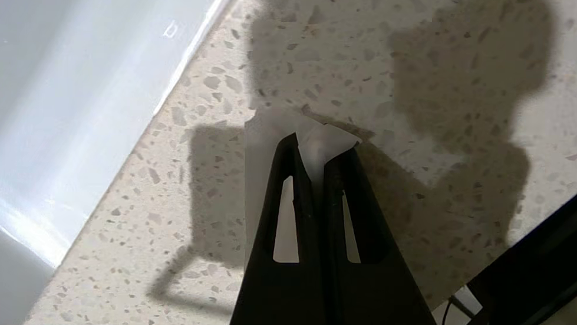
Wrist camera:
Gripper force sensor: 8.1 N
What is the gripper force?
8.1 N
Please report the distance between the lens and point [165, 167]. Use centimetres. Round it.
15
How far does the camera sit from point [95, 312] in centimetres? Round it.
17
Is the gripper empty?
No, it's pinching something white.
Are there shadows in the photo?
Yes, dark shadows fall across the speckled surface.
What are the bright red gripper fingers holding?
The fingers are black; they hold something thin and white.
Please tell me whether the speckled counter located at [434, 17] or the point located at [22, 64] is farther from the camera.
point located at [22, 64]
